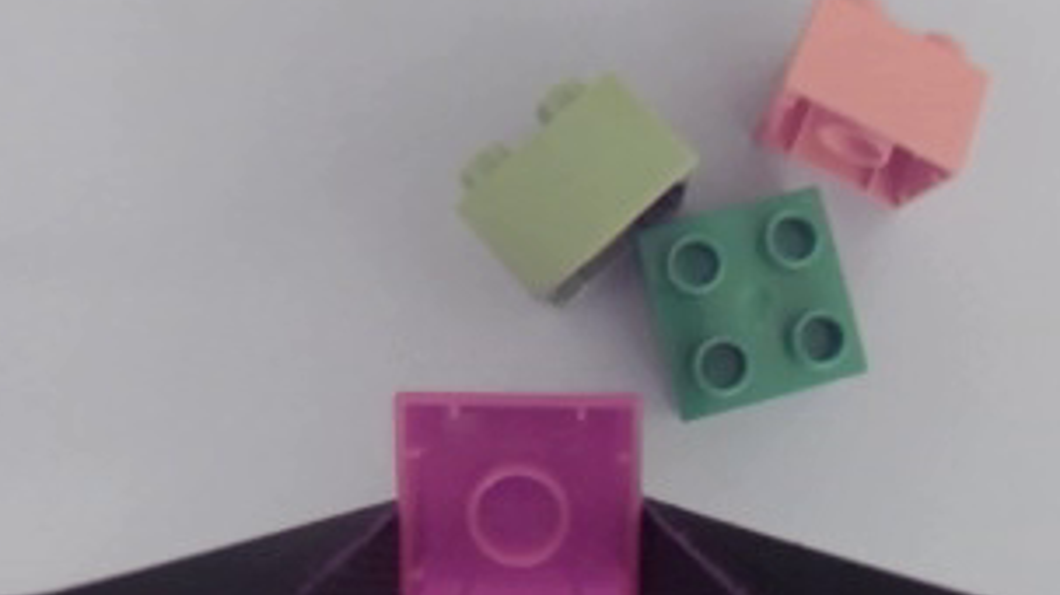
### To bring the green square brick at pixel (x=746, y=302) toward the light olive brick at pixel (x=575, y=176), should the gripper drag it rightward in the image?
No.

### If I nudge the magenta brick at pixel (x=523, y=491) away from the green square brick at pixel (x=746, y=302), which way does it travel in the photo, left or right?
Left.

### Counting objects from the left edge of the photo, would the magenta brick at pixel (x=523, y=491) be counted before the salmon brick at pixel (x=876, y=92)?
Yes.

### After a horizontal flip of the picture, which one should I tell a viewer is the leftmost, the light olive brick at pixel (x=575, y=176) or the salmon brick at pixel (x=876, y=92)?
The salmon brick.

